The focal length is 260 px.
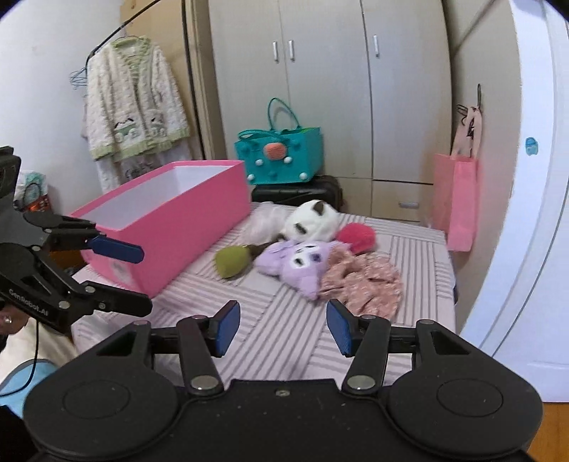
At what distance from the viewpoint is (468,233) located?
2.023 feet

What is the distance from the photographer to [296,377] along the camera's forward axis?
224mm

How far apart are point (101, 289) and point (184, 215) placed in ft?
0.767

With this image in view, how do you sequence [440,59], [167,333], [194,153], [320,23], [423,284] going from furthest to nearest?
[194,153] → [320,23] → [440,59] → [423,284] → [167,333]

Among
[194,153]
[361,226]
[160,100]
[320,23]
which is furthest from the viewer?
[194,153]

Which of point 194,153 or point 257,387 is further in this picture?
point 194,153

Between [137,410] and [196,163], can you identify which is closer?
[137,410]

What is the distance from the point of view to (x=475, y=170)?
1.841ft

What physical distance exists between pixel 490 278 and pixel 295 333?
1.728ft

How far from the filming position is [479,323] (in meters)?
0.546

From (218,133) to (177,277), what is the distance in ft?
4.192

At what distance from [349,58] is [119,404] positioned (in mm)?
1184

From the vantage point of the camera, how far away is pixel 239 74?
1.023 m

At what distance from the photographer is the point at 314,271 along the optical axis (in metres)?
0.312

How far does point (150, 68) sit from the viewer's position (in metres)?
1.021

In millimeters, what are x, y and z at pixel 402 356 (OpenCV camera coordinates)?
(117, 106, 224)

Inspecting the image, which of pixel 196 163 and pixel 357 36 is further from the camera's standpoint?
pixel 357 36

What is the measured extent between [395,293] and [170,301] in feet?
0.914

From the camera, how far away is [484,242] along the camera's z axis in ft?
1.733

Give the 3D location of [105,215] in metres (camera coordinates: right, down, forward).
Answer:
(-0.341, -0.061, 0.428)

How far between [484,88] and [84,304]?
0.916 meters

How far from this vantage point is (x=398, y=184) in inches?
42.52

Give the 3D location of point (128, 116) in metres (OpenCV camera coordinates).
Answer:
(-0.733, -0.626, 1.001)
